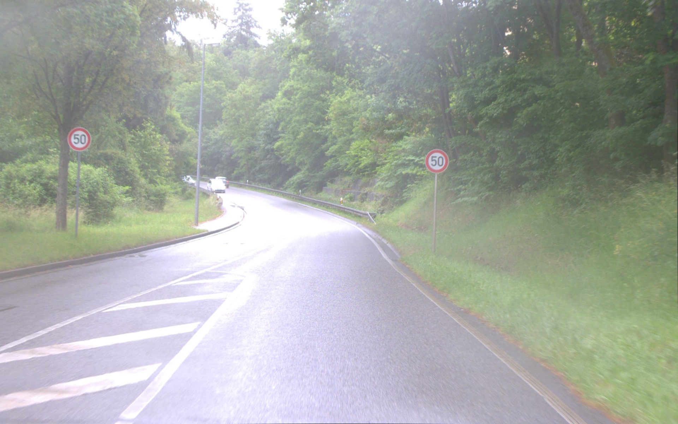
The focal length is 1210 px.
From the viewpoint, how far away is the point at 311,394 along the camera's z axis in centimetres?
927

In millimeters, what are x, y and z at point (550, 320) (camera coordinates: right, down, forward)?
(2247, 1179, 12719)

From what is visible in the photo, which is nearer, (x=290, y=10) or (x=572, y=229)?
(x=572, y=229)

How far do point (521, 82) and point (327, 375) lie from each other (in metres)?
33.9

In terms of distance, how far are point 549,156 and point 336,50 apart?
55.5 ft

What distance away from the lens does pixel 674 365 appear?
32.9ft

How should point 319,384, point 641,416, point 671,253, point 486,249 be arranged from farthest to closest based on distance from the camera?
point 486,249 → point 671,253 → point 319,384 → point 641,416

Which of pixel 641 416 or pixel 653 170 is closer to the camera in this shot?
pixel 641 416

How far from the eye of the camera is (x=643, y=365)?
9928 mm

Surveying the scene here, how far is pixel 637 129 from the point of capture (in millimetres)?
28370

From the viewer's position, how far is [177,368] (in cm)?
1058

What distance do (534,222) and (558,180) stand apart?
5.46m

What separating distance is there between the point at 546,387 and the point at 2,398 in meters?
4.27

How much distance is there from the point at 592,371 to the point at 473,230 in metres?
36.5

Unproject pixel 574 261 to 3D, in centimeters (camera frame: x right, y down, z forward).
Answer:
(534, 119, 2716)

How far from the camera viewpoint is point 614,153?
30559 mm

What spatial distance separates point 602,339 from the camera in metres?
11.3

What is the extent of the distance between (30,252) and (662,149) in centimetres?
1516

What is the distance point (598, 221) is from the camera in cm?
2769

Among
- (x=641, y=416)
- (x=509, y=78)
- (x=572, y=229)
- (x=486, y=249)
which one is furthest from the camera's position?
(x=509, y=78)

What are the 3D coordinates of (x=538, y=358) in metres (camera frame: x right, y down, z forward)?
(1.91, 1.42, 11.43)

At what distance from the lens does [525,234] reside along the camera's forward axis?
36054 millimetres

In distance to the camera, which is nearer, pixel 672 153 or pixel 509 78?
pixel 672 153
